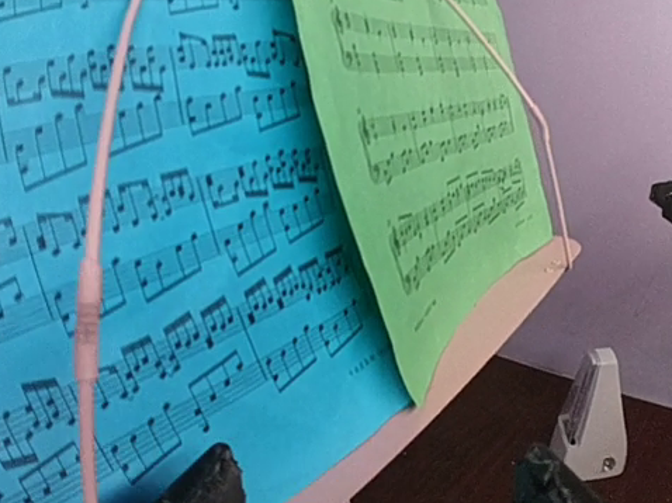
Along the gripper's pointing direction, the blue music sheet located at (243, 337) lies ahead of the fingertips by 43 mm.
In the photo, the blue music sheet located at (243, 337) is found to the left of the gripper.
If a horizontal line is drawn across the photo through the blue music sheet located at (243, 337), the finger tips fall below it.
